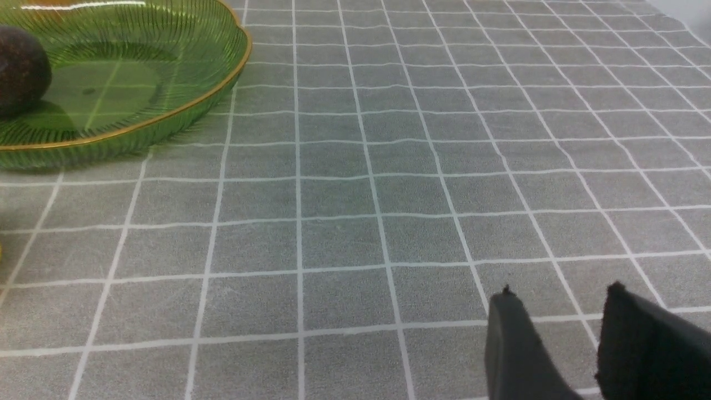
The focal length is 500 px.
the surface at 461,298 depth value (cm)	26.5
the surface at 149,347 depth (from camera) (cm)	23.5
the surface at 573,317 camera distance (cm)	26.1
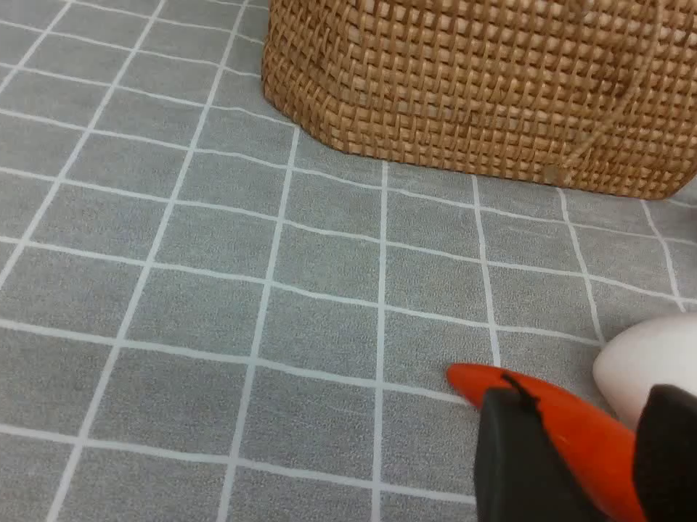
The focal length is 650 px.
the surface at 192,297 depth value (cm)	24.4
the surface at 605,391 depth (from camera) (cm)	24.9
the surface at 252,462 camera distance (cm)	20.4
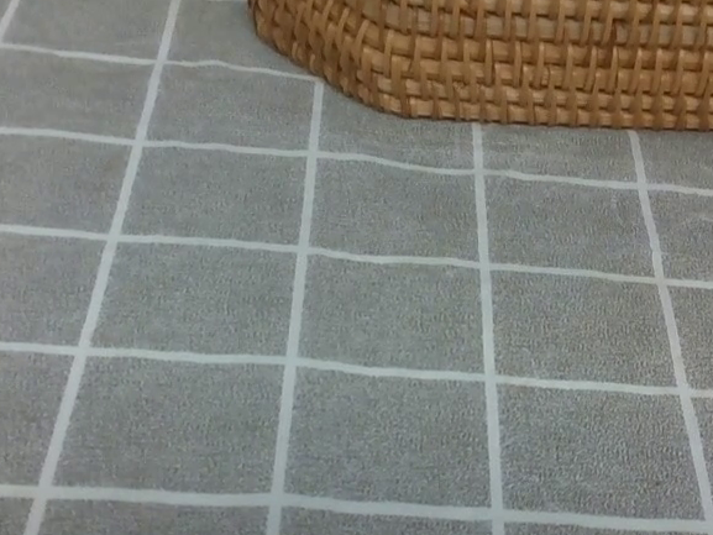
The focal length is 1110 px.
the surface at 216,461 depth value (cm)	23.5
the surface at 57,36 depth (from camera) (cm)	34.2
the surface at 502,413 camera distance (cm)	25.0
